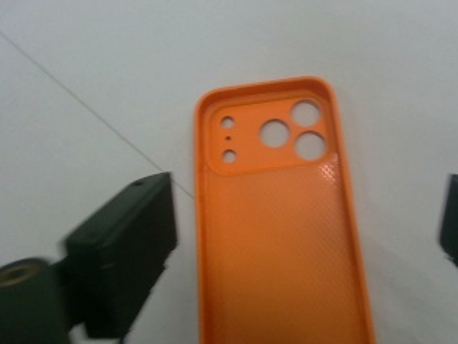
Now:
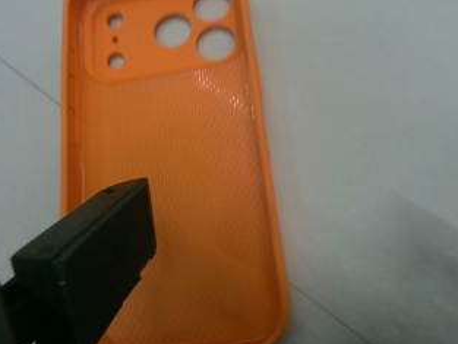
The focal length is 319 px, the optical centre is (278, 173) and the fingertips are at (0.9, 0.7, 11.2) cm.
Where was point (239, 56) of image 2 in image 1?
[329, 158]
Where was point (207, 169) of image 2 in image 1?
[306, 252]
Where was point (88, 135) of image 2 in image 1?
[210, 220]
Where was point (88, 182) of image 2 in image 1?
[213, 260]
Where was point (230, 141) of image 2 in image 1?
[325, 230]
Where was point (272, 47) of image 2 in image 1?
[356, 151]
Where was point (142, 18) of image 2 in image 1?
[249, 121]
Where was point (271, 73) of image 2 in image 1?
[356, 174]
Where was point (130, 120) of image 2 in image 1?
[243, 208]
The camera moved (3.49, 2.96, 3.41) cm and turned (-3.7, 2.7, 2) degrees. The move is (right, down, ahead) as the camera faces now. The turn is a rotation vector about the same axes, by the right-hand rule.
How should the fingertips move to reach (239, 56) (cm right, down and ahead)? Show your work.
Same point in image 1: (329, 158)
Lens distortion: small
Corrected for the turn = (329, 158) rotated by (3.7, -2.7, -2) degrees = (313, 136)
Disparity in y = 136 - 56 = 80 px
Pixels from centre = 136 - 173 = -37 px
Depth = (focal length * move down - pixels from centre * move ahead) / disparity = (319 * 2.96 - (-37) * 3.41) / 80 = (944.24 - (-126.17)) / 80 = 1070.41 / 80 = 13.4 cm
Right of the camera = (x - centre x) * depth / focal length = (239 - 278) * 13.4 / 319 = -1.6 cm
Down from the camera = (y - centre y) * depth / focal length = (56 - 173) * 13.4 / 319 = -4.9 cm
Offset = (right, down, depth) - fingertips = (-1.6, -4.9, 13.4) - (0.9, 0.7, 11.2) = (-2.5, -5.6, 2.2) cm
Would the fingertips close on that exact spot? no
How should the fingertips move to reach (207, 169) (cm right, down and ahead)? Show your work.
Same point in image 1: (306, 252)
Lens distortion: small
Corrected for the turn = (306, 252) rotated by (3.7, -2.7, -2) degrees = (293, 229)
Disparity in x = 293 - 207 = 86 px
Pixels from centre = 293 - 278 = 15 px
Depth = (focal length * move right - pixels from centre * move ahead) / disparity = (319 * 3.49 - 15 * 3.41) / 86 = (1113.31 - 51.15) / 86 = 1062.16 / 86 = 12.4 cm
Right of the camera = (x - centre x) * depth / focal length = (207 - 278) * 12.4 / 319 = -2.8 cm
Down from the camera = (y - centre y) * depth / focal length = (169 - 173) * 12.4 / 319 = -0.2 cm
Offset = (right, down, depth) - fingertips = (-2.8, -0.2, 12.4) - (0.9, 0.7, 11.2) = (-3.7, -0.9, 1.2) cm
Would the fingertips close on that exact spot? maybe
